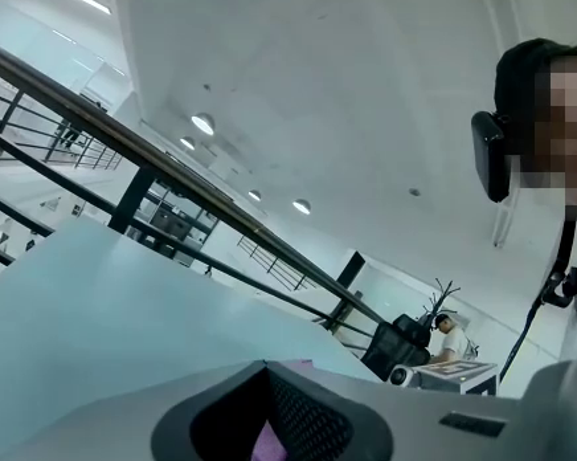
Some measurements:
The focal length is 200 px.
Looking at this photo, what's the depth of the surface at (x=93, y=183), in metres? 3.482 m
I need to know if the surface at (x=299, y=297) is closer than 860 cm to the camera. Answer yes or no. yes
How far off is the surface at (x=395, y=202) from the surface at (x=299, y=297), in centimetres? 271.0 cm
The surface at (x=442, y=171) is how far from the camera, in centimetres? 281.1 cm
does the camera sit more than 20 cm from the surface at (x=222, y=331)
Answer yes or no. yes
